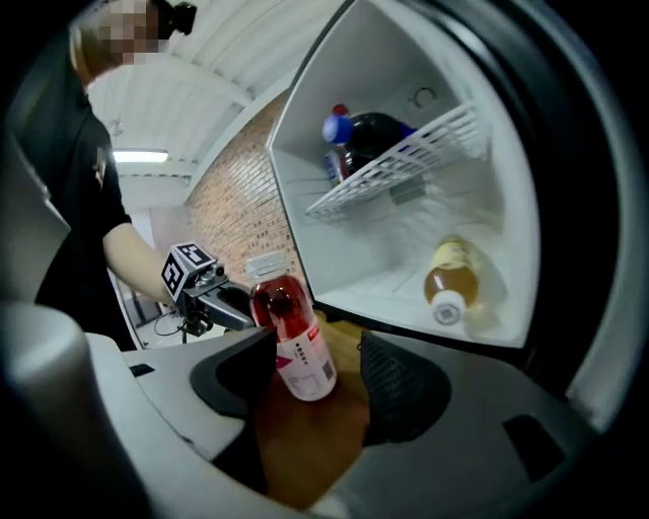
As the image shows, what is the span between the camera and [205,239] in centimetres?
236.7

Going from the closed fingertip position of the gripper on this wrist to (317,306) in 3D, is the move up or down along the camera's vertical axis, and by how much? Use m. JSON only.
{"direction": "down", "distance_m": 0.079}

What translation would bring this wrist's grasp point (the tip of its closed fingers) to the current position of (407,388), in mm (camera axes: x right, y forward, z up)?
(42, -59, -3)

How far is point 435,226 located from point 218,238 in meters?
2.653

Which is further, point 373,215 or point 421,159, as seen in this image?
point 373,215

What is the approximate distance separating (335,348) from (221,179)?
2479 mm

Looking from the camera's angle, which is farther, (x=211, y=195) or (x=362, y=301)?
(x=211, y=195)

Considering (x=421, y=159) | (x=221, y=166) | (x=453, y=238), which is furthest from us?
(x=221, y=166)

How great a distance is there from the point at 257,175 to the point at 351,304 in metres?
1.744

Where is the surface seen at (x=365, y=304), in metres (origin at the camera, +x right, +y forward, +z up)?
(0.078, 0.275, -0.091)

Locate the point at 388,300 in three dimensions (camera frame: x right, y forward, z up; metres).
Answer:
(0.116, 0.255, -0.079)

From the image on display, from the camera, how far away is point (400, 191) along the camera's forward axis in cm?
33.3

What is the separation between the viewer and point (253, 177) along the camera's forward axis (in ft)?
5.022

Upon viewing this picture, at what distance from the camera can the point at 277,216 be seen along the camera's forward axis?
1504 mm

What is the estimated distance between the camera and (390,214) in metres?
0.372

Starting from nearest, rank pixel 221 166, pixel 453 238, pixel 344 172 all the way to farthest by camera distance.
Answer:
1. pixel 453 238
2. pixel 344 172
3. pixel 221 166

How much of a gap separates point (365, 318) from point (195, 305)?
0.926 feet

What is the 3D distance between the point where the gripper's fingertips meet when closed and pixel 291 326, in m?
0.048

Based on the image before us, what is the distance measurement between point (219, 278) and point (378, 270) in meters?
0.382

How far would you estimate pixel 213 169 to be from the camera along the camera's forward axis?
187.2 cm

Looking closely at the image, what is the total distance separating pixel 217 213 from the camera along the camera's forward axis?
200.2cm

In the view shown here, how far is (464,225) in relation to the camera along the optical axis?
0.229 metres

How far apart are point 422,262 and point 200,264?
457 millimetres

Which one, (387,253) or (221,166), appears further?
(221,166)

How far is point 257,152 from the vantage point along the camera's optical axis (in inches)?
56.14

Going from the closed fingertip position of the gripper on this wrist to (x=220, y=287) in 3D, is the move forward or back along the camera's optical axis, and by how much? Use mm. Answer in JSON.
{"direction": "forward", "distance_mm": 133}

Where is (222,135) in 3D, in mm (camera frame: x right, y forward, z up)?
(-1478, 1639, 1766)
